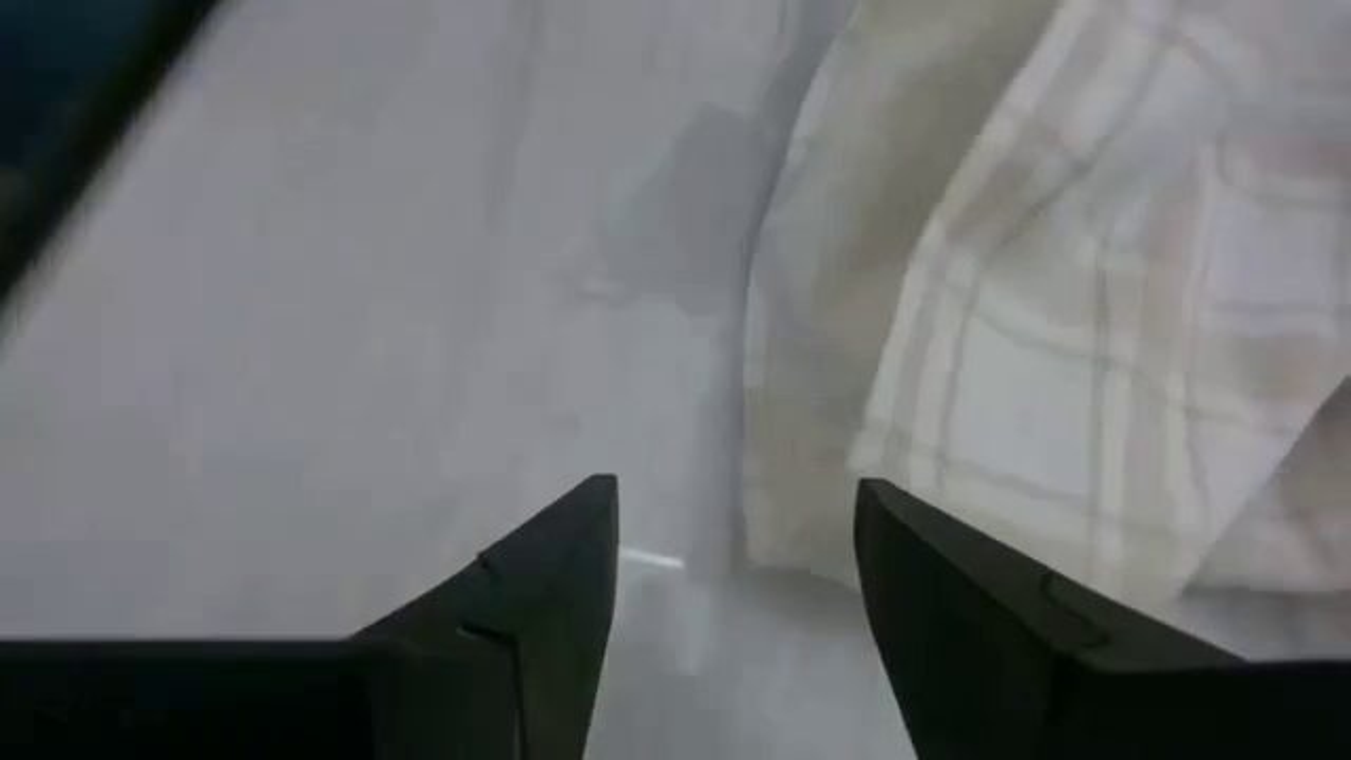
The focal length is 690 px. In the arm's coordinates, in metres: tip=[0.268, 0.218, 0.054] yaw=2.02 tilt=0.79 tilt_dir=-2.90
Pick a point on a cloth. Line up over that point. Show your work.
Cloth: at (1113, 362)
Where the gripper would land: (670, 563)
Error right in the picture ≈ 0.108 m
Error up in the picture ≈ 0.048 m
Picture right, in the arm's axes = (cos(yaw), sin(yaw)) = (cos(2.02), sin(2.02)) = (-0.434, 0.901)
Picture up, in the arm's axes = (-sin(yaw), cos(yaw)) = (-0.901, -0.434)
Move = error right × picture right + error up × picture up = 0.108 × (-0.434, 0.901) + 0.048 × (-0.901, -0.434) = (-0.090, 0.076) m
New position = tip + move = (0.268, 0.218) + (-0.090, 0.076) = (0.178, 0.294) m
Length of the move = √((-0.090)² + 0.076²) = 0.118 m
Lined up already (within 0.02 m)? 0.118 ≥ 0.02, so no
